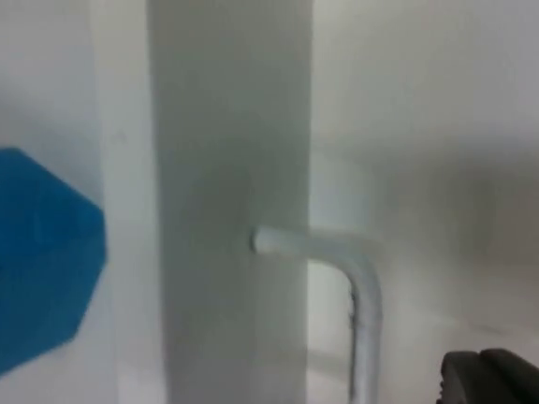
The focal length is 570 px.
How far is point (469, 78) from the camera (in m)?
0.135
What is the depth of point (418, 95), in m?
0.139
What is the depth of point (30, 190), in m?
0.199
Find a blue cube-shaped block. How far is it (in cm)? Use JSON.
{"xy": [27, 236], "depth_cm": 17.3}
